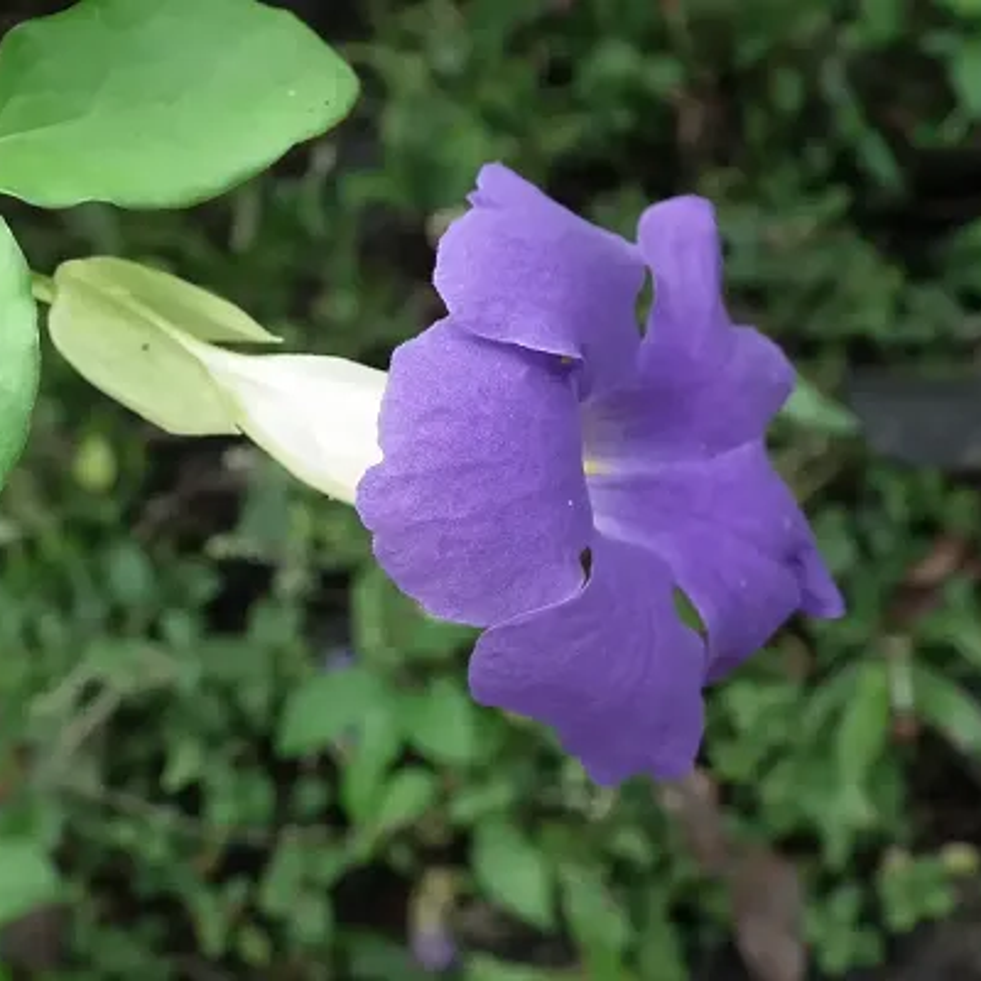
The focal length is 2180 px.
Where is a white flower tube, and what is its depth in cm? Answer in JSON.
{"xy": [214, 381], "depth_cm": 16.8}
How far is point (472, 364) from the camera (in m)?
0.15
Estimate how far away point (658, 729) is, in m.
0.17
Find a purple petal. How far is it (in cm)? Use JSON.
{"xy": [479, 479], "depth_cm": 15.4}
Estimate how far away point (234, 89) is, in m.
0.15
